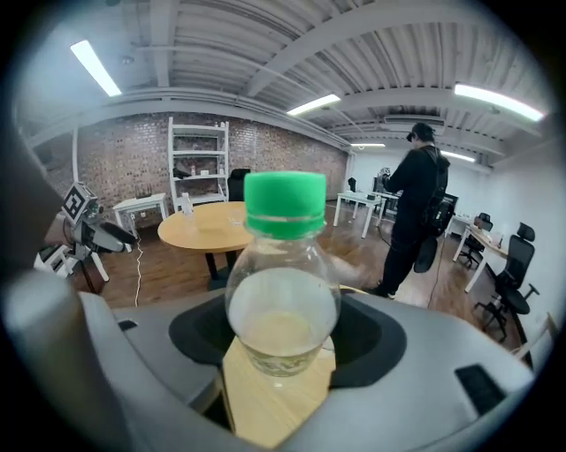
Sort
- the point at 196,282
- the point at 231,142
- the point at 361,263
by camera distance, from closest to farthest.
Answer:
1. the point at 196,282
2. the point at 361,263
3. the point at 231,142

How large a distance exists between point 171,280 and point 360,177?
660.8cm

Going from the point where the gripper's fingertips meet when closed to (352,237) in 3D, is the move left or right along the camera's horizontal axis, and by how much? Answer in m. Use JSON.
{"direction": "right", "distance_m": 1.437}

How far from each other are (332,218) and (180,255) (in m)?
3.507

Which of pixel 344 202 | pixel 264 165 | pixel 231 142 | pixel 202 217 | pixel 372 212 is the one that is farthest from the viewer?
pixel 344 202

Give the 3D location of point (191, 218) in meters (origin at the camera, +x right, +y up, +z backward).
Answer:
(-0.517, 0.013, -0.669)

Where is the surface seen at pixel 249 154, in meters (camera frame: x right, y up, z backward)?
(-0.775, 1.551, -2.897)

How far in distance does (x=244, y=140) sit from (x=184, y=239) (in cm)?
284.1

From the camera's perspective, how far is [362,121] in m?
2.968

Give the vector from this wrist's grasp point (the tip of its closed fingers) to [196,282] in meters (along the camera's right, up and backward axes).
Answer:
(-1.021, -0.682, -1.240)

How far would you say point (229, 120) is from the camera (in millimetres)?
2338

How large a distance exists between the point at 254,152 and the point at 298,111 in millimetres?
1359

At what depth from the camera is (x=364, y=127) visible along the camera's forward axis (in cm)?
305.1

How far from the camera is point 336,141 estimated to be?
15.025ft

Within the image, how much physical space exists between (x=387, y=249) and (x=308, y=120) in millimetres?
3890

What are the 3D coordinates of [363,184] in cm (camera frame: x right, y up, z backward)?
(340.7, 156.3, -505.5)

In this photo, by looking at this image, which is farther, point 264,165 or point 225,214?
point 264,165

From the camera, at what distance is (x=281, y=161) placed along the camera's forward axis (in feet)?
11.463

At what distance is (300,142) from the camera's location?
12.123 feet

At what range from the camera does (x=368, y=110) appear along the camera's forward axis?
7.680ft

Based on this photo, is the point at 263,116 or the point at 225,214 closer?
the point at 225,214

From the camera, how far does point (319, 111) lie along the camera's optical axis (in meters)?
2.690

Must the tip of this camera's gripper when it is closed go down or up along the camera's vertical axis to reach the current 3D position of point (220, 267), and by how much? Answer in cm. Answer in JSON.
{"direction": "down", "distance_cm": 57.0}

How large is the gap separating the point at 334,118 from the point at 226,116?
295.4cm

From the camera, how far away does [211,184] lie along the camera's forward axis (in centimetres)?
257.1

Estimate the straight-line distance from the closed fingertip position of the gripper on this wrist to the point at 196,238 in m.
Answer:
0.735

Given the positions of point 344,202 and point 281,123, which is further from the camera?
point 344,202
